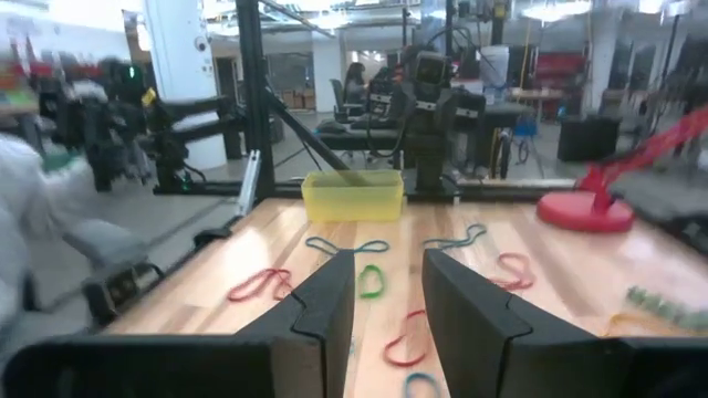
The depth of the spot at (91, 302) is 379 mm.
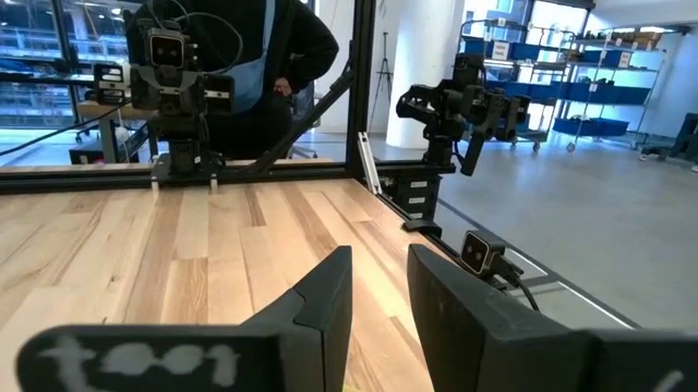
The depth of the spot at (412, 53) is 4392 mm.
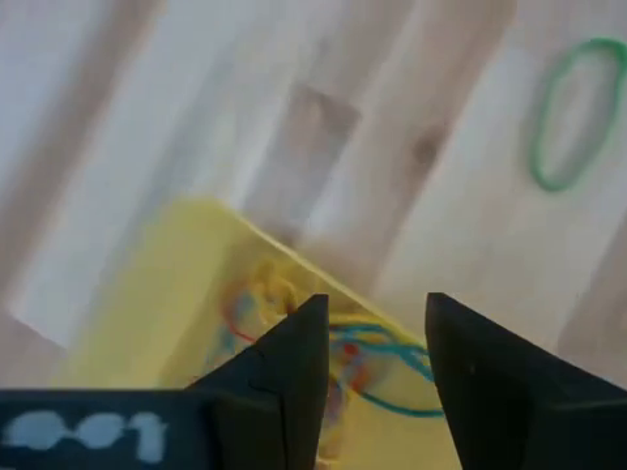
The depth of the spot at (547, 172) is 192 mm.
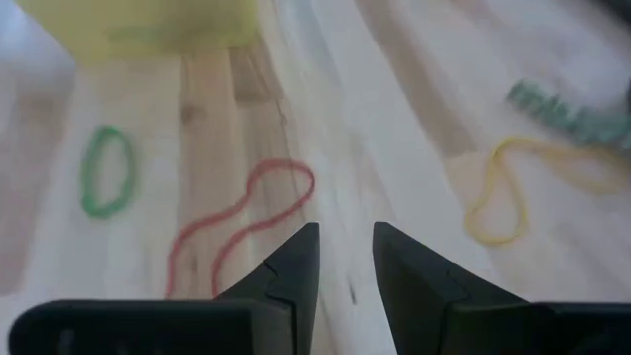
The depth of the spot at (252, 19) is 292 mm.
